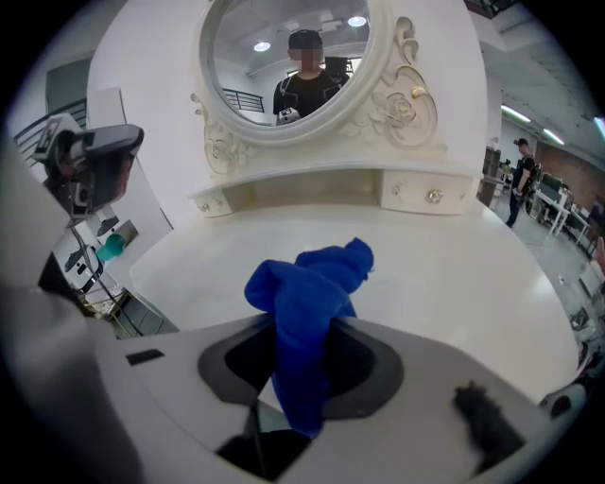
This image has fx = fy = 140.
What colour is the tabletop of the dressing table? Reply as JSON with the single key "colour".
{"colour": "white"}

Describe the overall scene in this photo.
A gripper holds a piece of blue cloth in front of a white dressing table with small drawers and ornate carving. A person wearing a cap is reflected in its mirror. Behind it to the right is a large indoor workspace with desks and another person standing.

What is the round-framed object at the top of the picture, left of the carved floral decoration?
It is a mirror.

Let me know whether the bunched blue cloth seen at (308, 293) is farther from the camera than 14 cm. (yes/no)
no

Which one is deeper in the image, point (244, 245) or point (355, 330)?
point (244, 245)

What's the depth to point (356, 203), in centimetres?
28.4 cm

